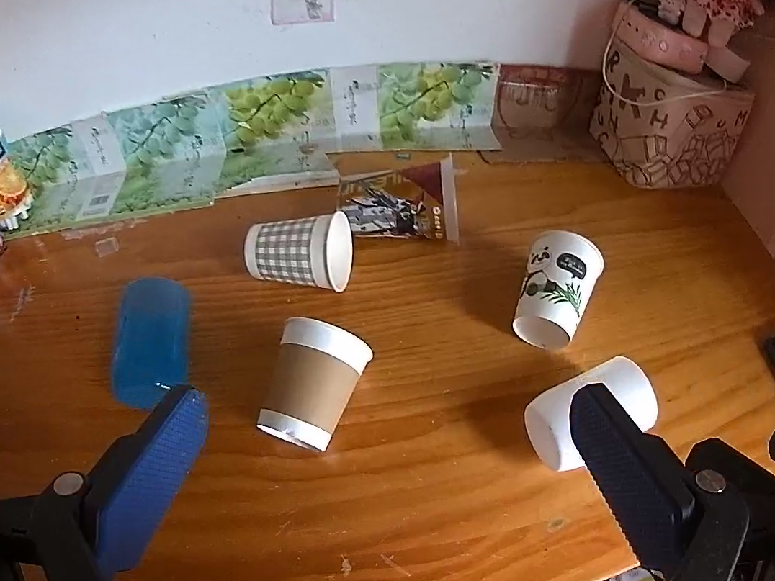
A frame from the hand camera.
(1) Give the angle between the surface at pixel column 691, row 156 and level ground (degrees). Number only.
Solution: 86
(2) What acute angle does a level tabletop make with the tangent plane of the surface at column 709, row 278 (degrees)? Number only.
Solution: 0
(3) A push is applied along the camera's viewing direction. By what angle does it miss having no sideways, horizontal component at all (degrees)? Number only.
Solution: 37
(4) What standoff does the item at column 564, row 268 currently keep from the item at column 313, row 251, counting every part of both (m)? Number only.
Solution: 0.147
